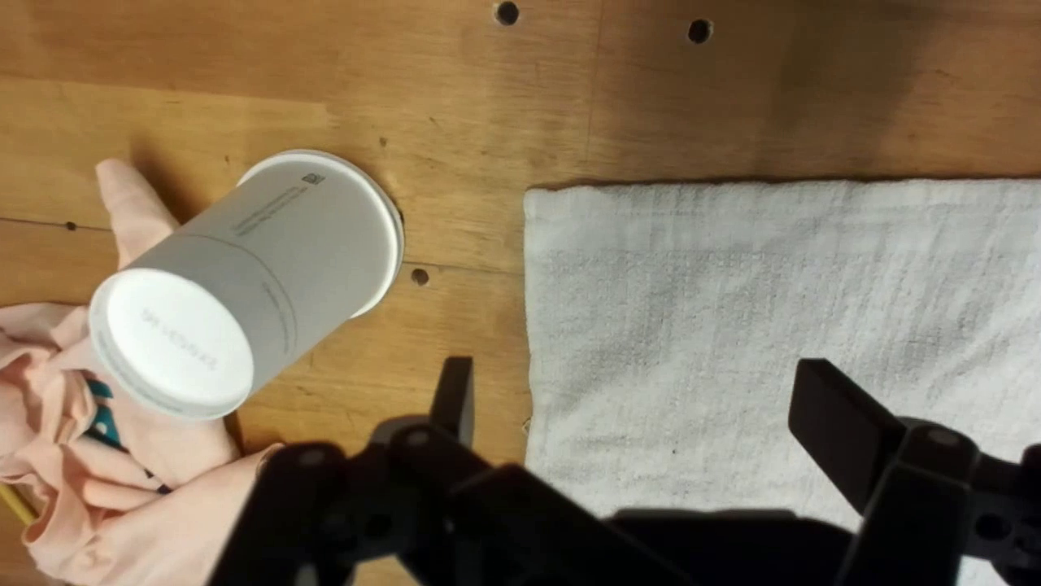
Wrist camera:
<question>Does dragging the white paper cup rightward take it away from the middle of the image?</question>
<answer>no</answer>
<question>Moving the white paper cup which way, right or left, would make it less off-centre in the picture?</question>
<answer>right</answer>
